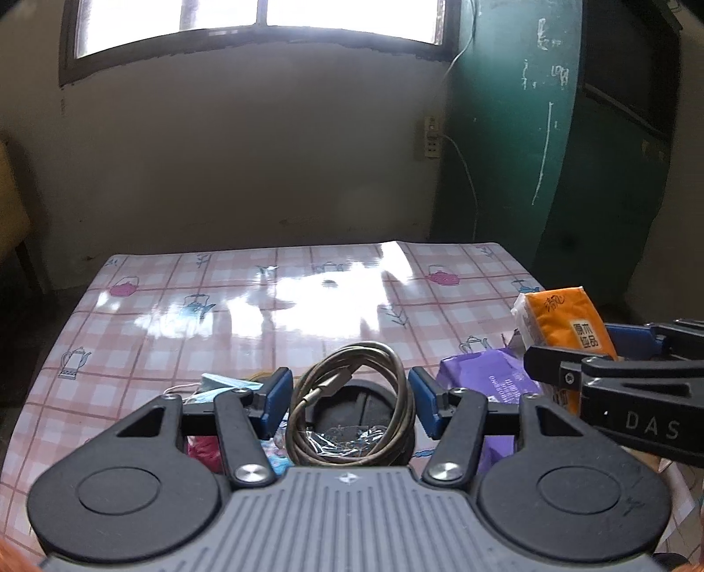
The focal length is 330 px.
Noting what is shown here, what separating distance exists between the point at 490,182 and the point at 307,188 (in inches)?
24.58

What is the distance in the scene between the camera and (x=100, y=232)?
3.041ft

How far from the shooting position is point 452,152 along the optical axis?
111.0 cm

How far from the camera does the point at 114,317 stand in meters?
0.422

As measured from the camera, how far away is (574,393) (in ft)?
0.399

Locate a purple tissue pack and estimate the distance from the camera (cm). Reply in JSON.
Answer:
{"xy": [484, 373], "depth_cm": 30.1}

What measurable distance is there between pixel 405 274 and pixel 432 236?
0.867 metres

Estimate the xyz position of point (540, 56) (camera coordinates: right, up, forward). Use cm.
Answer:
(50.3, 65.0, 59.0)

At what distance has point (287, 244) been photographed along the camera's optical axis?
121.8 centimetres

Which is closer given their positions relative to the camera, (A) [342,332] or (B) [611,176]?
(A) [342,332]

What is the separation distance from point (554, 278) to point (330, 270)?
74.7 centimetres

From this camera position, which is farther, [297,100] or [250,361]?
[297,100]

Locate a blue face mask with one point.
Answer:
(220, 382)

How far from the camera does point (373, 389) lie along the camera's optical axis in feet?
0.749

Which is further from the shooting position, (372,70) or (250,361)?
(372,70)

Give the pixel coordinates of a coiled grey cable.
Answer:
(352, 409)

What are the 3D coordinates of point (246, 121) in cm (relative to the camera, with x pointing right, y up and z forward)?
(-34.2, 57.4, 91.0)

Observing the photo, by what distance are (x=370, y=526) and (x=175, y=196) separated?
3.848 ft

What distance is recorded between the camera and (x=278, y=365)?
0.394m

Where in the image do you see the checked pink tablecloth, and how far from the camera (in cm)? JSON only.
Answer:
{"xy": [273, 299], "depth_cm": 49.6}

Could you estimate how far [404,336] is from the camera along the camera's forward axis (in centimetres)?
45.2
